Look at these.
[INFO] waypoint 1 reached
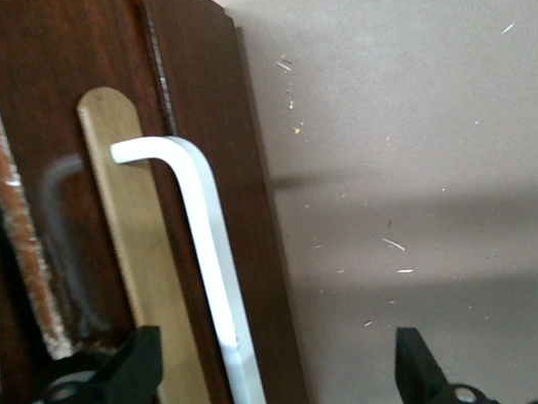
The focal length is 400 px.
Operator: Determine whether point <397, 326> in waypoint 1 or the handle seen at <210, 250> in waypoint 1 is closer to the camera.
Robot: handle seen at <210, 250> in waypoint 1
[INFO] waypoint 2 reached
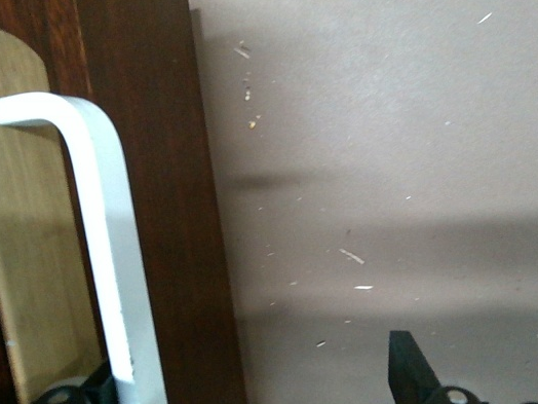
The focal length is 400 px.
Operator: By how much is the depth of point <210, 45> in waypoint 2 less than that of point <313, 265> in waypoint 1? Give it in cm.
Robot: 4.0
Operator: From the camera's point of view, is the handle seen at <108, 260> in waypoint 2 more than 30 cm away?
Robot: no
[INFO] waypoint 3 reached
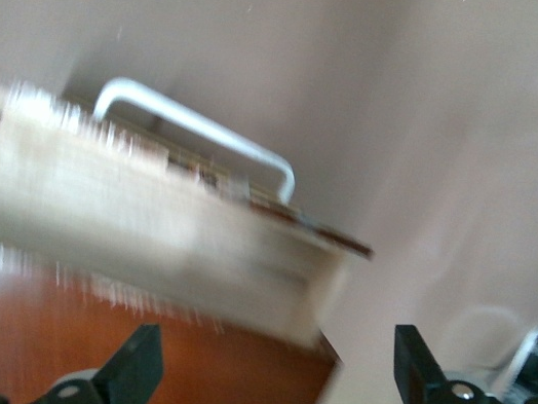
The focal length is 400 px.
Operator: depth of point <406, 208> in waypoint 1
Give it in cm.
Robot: 26.7
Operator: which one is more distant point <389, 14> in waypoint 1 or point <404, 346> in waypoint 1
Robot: point <389, 14> in waypoint 1
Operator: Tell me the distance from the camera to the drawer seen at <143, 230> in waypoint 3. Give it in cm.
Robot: 35.4
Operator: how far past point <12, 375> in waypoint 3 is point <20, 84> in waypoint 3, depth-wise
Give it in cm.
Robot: 15.4
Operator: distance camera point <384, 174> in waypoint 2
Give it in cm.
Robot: 23.1
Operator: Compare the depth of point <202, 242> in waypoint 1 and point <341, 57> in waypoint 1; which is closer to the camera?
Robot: point <202, 242> in waypoint 1
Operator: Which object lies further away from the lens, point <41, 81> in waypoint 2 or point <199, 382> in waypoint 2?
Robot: point <199, 382> in waypoint 2
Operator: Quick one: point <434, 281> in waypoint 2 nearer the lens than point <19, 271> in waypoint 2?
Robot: no
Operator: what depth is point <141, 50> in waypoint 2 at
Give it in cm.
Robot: 19.4
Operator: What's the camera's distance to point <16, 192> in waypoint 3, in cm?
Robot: 32.3
